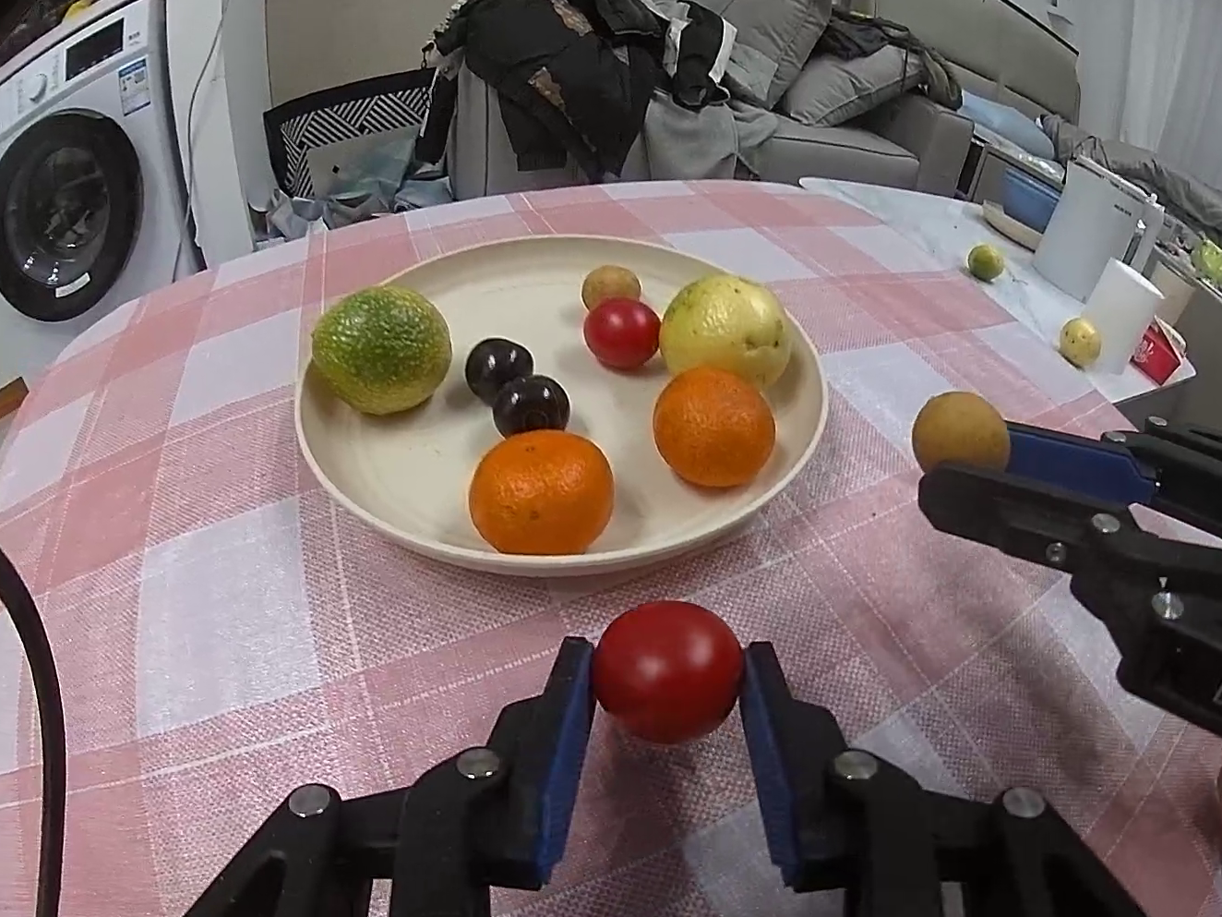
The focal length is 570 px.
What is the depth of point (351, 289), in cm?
26.0
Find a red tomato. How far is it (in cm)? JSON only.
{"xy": [668, 683], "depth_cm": 10.8}
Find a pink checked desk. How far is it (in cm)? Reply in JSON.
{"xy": [220, 595], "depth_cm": 13.9}
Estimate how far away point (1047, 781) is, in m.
0.13
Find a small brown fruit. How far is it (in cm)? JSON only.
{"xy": [610, 284], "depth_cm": 23.1}
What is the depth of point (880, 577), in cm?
17.5
